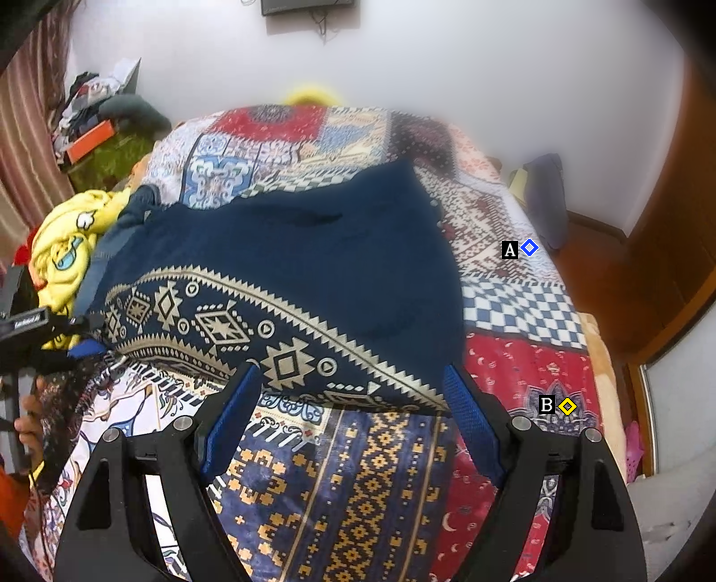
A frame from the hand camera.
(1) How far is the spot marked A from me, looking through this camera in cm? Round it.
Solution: 33
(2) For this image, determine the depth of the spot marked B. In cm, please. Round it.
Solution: 17
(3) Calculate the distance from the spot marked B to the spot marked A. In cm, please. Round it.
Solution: 24
